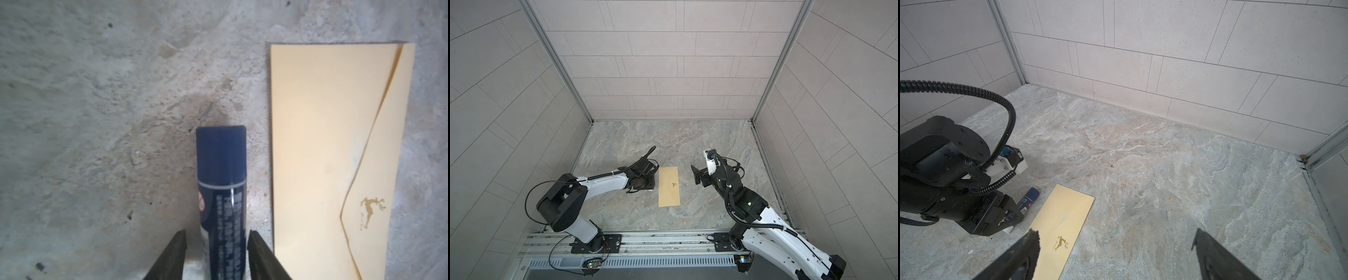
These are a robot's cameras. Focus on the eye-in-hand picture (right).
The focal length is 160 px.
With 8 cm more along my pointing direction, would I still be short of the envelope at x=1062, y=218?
yes
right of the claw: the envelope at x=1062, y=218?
no
